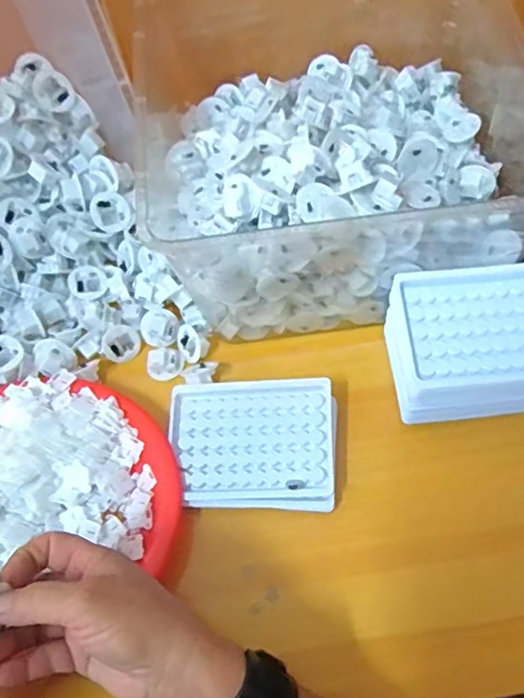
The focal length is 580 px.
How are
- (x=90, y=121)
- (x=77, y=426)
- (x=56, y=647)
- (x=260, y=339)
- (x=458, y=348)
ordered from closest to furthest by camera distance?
1. (x=56, y=647)
2. (x=458, y=348)
3. (x=77, y=426)
4. (x=260, y=339)
5. (x=90, y=121)

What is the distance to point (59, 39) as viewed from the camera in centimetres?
56.5

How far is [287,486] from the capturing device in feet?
1.407

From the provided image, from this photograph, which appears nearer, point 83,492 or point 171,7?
point 83,492

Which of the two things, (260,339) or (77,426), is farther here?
(260,339)

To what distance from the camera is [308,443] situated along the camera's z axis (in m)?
0.446

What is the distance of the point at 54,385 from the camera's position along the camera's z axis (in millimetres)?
492

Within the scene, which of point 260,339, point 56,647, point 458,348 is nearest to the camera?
point 56,647

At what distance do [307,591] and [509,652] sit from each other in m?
0.151

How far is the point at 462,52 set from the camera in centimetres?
58.1

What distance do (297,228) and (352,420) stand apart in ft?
0.527

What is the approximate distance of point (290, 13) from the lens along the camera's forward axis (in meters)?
0.615

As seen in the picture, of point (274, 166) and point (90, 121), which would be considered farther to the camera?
point (90, 121)

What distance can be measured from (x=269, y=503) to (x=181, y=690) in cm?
16.7

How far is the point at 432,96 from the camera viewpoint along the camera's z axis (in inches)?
22.98

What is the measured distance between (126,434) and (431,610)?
0.898 feet

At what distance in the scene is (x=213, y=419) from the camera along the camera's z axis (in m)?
0.468

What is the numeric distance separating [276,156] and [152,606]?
0.332 meters

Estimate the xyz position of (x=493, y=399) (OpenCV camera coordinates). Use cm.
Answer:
(17.6, 4.0, 42.5)

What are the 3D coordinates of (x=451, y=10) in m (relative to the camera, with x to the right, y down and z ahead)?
(0.180, -0.307, 0.588)

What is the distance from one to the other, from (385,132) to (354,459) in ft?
0.854

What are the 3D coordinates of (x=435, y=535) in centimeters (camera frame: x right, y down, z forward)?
(13.3, 14.3, 41.5)

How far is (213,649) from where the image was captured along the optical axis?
29.2cm
